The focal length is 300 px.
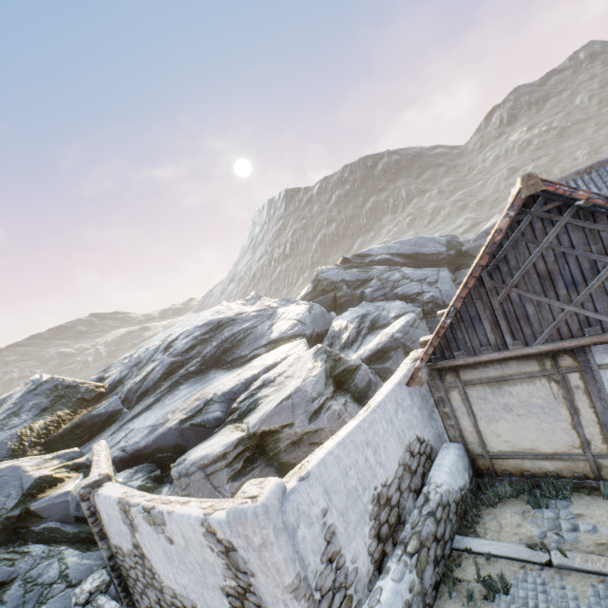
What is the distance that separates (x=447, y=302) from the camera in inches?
795

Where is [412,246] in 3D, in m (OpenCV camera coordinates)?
(9.51, -5.02, 26.58)

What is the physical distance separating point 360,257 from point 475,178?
69.3m

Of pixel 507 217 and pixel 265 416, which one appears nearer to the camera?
pixel 507 217

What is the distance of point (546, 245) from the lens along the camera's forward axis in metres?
5.23

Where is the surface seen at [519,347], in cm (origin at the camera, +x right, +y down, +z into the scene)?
(410, 82, 580)

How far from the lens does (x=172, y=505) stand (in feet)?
17.9

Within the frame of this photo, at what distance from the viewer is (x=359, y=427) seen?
18.7 ft

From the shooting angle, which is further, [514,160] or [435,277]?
[514,160]

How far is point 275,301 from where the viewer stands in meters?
23.3

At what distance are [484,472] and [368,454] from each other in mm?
3418

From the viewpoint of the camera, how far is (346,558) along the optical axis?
15.5ft

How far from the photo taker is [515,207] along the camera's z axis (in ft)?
15.8

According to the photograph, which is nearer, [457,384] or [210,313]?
[457,384]

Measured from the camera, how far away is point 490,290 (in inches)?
230

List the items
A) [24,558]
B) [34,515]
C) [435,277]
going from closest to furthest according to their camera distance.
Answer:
[24,558], [34,515], [435,277]

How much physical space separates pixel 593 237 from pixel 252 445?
29.9ft

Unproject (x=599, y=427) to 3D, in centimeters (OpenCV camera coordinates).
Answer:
(554, 230, 569)

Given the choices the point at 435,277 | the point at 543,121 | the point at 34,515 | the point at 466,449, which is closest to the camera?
the point at 466,449

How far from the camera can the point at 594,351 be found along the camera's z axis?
215 inches

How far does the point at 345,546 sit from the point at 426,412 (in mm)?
3630

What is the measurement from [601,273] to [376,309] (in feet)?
47.4

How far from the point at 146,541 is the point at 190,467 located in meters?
3.18
